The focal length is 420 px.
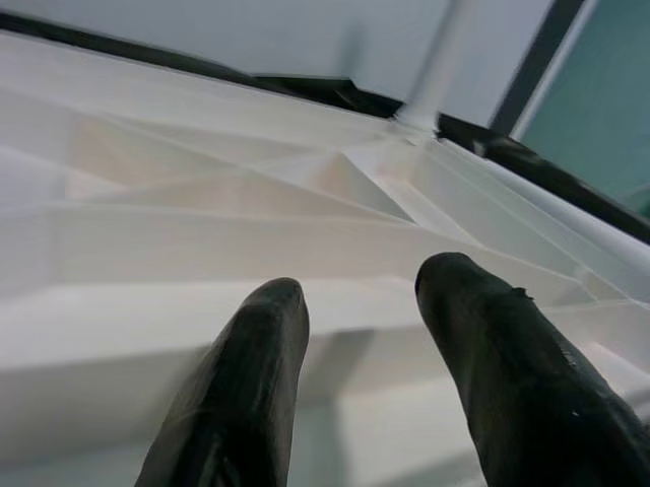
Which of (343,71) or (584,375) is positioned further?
(343,71)

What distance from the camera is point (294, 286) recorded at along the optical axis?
98 millimetres

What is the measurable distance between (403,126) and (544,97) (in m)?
0.706

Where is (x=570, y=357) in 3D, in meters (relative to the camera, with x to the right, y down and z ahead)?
(0.037, 0.017, 0.062)

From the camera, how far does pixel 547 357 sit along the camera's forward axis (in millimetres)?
62

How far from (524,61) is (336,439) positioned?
96.9 centimetres

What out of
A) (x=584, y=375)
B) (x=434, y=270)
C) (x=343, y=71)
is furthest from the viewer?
(x=343, y=71)

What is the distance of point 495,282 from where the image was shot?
0.082 metres

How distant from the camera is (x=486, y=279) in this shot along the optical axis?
0.084 metres

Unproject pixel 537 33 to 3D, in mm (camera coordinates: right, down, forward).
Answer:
(439, -444, 857)

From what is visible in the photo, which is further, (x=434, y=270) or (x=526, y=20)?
(x=526, y=20)

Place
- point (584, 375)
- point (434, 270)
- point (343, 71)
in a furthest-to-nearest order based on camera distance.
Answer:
point (343, 71)
point (434, 270)
point (584, 375)

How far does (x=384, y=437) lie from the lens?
13.5 centimetres

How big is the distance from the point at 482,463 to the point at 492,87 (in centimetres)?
94.7

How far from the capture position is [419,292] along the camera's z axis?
4.12 inches

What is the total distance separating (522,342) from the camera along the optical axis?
0.212 ft

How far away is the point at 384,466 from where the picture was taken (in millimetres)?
130

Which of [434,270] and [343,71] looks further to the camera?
[343,71]

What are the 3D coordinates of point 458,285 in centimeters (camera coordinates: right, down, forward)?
(2.7, 0.9, 8.7)

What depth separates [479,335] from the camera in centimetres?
7.2

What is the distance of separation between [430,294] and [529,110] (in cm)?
99.4

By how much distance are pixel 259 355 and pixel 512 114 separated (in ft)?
3.303

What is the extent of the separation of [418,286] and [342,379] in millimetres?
51
